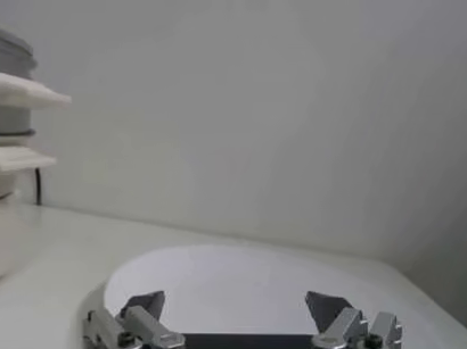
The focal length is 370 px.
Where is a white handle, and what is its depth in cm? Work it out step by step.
Pixel: (1, 89)
Edges: (16, 106), (22, 78)
Size in pixels = √((22 − 16)² + (106 − 78)²) = 29 px
True size ≈ 2.2 cm
Distance = focal length × true size / size in pixels = 370 × 2.2 / 29 = 28.1 cm
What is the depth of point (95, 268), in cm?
44.3
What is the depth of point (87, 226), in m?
0.59
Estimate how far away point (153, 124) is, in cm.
62.3
